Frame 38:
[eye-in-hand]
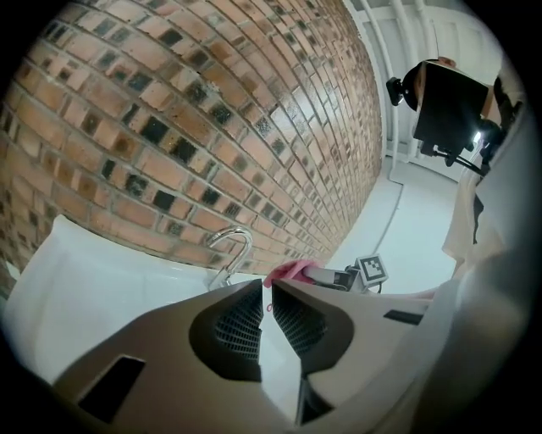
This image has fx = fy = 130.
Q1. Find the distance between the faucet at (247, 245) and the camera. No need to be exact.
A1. 0.37 m

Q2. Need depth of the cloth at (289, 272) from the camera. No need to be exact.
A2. 0.28 m

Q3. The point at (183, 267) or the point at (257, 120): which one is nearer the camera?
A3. The point at (257, 120)

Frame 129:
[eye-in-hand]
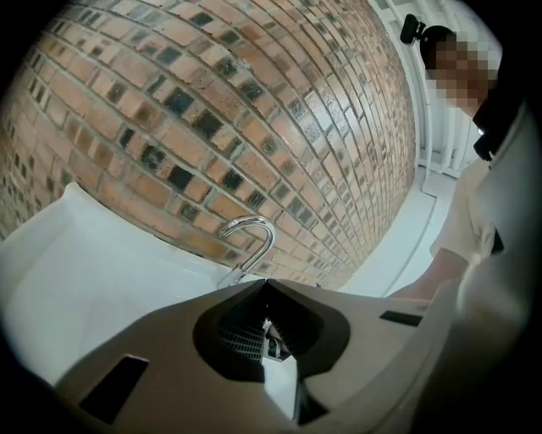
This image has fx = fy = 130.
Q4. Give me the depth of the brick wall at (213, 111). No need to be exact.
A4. 0.20 m

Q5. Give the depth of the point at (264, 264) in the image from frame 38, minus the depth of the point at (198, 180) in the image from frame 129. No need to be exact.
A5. 0.36 m

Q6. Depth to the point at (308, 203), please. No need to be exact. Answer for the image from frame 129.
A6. 0.42 m

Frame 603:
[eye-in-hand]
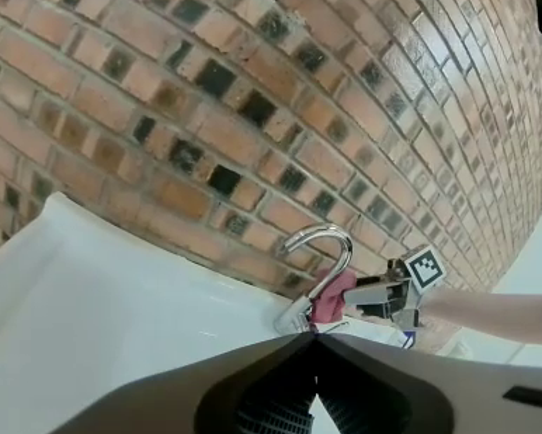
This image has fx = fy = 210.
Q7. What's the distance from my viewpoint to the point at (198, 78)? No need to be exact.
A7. 0.29 m

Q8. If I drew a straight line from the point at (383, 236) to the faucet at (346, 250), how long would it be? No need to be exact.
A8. 0.18 m

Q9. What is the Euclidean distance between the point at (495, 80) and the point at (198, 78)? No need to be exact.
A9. 0.75 m

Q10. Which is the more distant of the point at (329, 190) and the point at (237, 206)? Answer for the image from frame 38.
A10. The point at (329, 190)

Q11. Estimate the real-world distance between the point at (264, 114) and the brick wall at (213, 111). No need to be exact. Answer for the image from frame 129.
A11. 0.11 m

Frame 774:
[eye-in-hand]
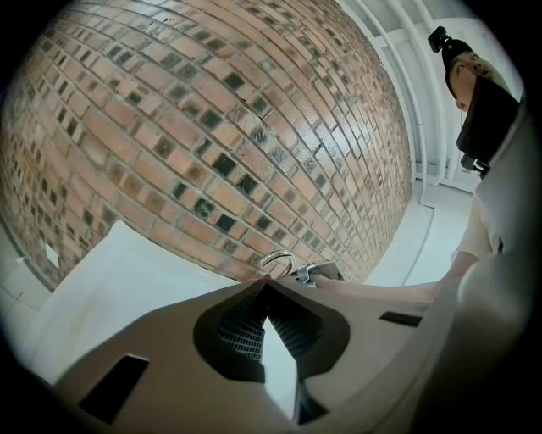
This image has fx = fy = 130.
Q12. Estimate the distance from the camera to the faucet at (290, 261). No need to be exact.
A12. 0.39 m

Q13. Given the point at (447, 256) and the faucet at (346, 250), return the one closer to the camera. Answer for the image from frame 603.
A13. The faucet at (346, 250)

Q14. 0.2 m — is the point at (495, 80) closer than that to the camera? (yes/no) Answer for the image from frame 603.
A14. No

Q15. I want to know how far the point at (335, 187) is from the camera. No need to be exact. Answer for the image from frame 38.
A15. 0.71 m

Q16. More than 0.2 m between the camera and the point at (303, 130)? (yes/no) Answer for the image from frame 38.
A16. Yes

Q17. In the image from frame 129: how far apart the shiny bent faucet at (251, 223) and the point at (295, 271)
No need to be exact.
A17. 0.46 m

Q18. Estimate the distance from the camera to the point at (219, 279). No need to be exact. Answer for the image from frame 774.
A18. 0.39 m

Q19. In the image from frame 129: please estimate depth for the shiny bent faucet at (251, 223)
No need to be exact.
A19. 0.25 m

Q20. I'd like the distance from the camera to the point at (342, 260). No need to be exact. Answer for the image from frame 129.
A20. 0.82 m

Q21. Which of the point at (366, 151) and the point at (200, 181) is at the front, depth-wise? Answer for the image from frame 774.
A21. The point at (200, 181)

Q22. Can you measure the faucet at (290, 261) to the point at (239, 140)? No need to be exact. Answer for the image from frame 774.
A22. 0.38 m

